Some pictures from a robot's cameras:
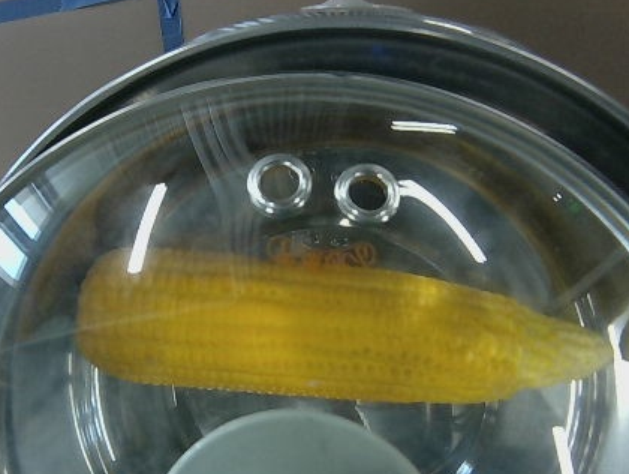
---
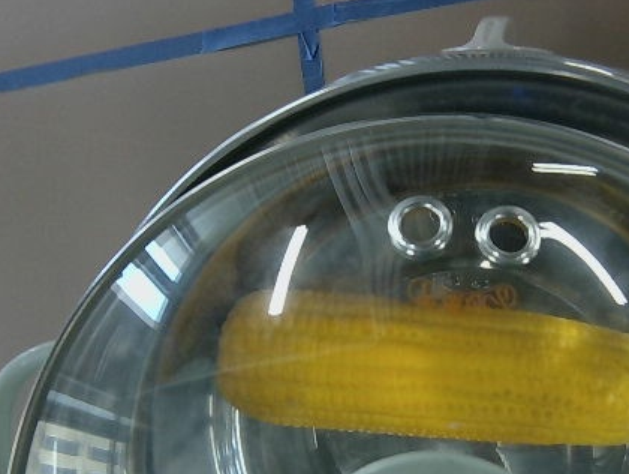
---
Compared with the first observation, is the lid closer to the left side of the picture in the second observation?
No
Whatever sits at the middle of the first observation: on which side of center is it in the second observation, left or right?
Right
